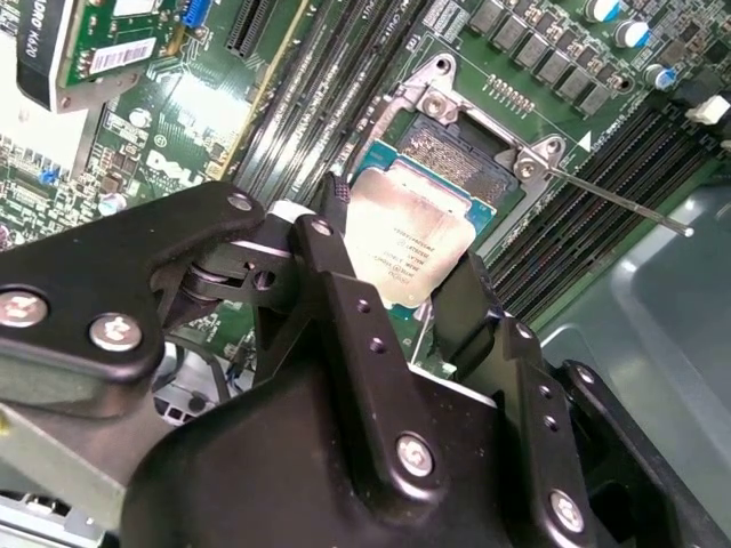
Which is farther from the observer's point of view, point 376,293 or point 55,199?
point 55,199

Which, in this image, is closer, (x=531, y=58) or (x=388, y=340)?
(x=388, y=340)

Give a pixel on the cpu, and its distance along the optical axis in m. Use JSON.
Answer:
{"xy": [411, 234], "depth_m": 0.150}

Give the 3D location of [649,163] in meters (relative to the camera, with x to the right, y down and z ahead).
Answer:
(0.117, -0.044, 0.184)

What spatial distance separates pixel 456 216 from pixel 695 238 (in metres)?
0.113

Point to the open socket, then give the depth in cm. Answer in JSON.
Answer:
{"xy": [457, 154], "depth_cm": 18.6}

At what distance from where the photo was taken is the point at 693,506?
8.8 centimetres

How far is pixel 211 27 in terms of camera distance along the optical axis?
6.62 inches

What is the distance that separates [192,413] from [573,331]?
0.236m

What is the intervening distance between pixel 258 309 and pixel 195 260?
0.071ft

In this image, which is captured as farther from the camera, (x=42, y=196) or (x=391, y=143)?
(x=42, y=196)

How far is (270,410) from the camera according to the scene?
0.067 metres

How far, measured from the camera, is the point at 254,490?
5.6 cm

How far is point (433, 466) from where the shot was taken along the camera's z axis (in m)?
0.064

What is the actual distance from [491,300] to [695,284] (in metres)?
0.099

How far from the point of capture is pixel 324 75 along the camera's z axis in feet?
0.566

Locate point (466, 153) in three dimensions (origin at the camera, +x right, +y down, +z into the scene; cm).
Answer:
(4.2, -4.8, 18.5)

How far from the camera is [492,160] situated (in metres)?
0.187

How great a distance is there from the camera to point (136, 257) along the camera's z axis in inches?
3.03
